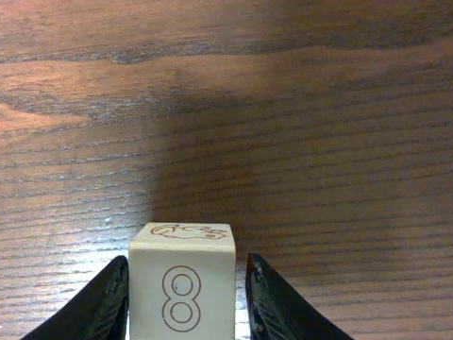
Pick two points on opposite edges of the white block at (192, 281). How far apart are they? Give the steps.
Real span ~ 2.9 cm
Endpoints: (129, 281), (234, 281)
Span in the image = 234 - 129 = 105 px
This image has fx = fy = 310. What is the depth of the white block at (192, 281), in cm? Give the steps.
Depth = focal length * real span / span in the image = 310 * 2.9 / 105 = 8.6 cm
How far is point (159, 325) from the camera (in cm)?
8.4
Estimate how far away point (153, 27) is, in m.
0.114
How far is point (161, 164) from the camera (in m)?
0.115
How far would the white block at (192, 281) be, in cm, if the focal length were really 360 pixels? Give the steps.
Depth = focal length * real span / span in the image = 360 * 2.9 / 105 = 9.9 cm
